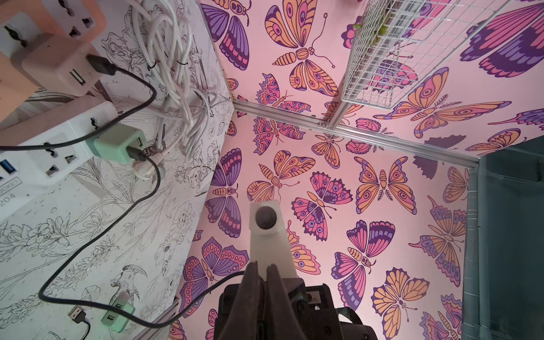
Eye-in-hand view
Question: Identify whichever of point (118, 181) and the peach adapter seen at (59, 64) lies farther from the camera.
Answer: point (118, 181)

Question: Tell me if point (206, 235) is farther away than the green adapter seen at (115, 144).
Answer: yes

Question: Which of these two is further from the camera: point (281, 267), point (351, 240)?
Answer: point (351, 240)

